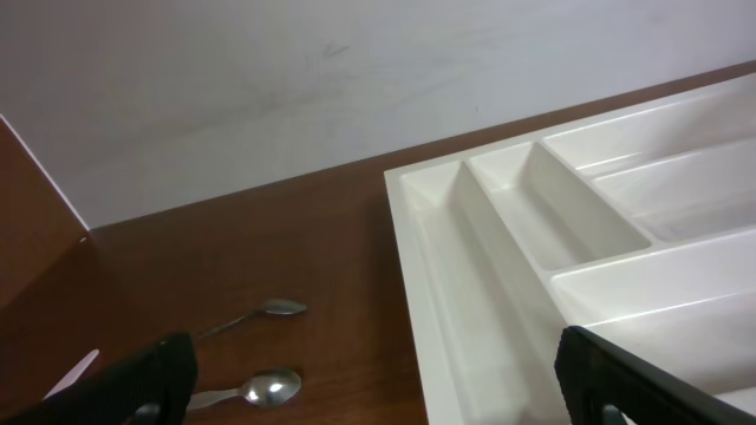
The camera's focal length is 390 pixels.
Q1. Determine the displacement, expressed in the gripper frame, that brings the fingertips to the spoon @ (272, 387).
A1. Left: 3.1 inches; down: 6.6 inches; forward: 4.9 inches

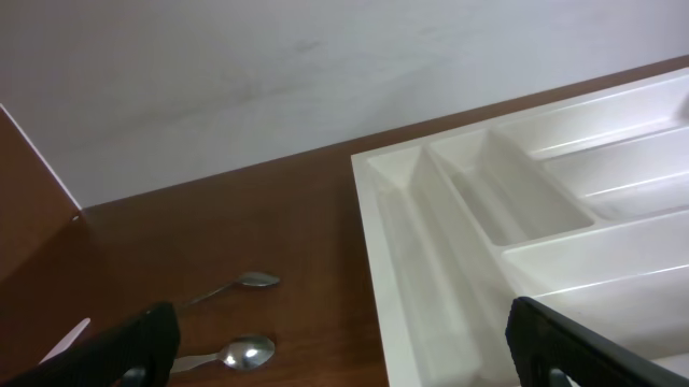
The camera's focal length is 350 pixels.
Q2. Determine the displacement, expressed in the gripper frame, that brings the fingertips to the spoon @ (248, 353).
A2. Left: 3.1 inches; down: 6.6 inches; forward: 4.9 inches

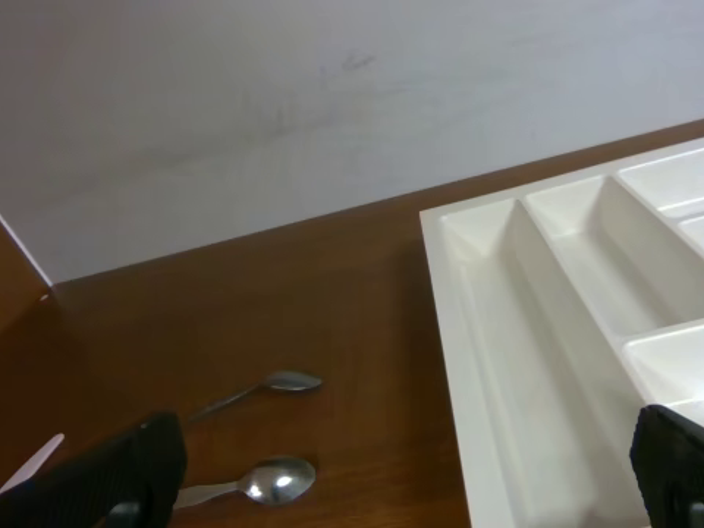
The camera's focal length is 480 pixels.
Q3. Determine the displacement, expressed in the gripper frame, that brings the fingertips to the spoon @ (279, 481).
A3. Left: 3.1 inches; down: 6.6 inches; forward: 4.9 inches

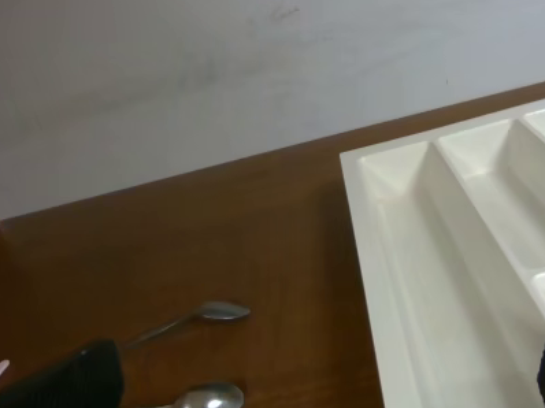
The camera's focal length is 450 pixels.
Q4. Determine the displacement, expressed in the gripper frame, that brings the fingertips to the spoon @ (210, 404).
A4. Left: 3.1 inches; down: 6.6 inches; forward: 4.9 inches

